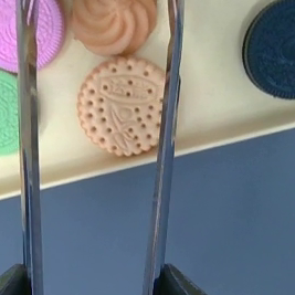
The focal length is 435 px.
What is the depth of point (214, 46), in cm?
21.1
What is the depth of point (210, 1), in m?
0.20
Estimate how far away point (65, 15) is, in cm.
21.2
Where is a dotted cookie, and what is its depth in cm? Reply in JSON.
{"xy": [123, 106], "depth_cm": 21.4}
